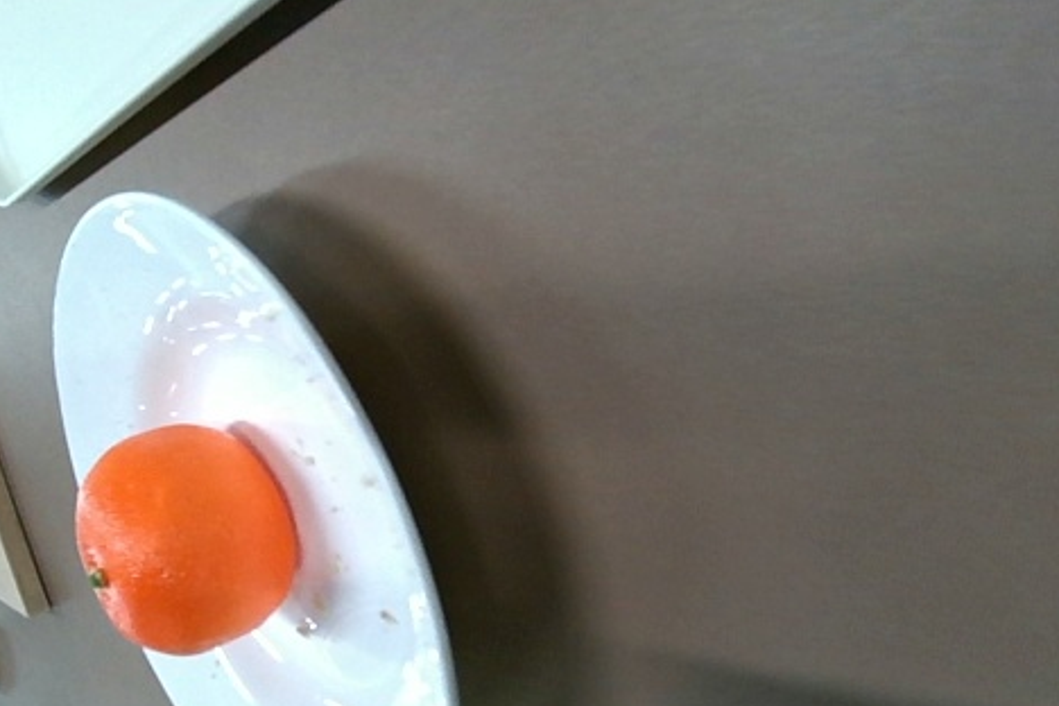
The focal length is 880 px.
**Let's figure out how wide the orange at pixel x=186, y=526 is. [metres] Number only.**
0.062

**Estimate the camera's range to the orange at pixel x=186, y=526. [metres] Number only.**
0.249

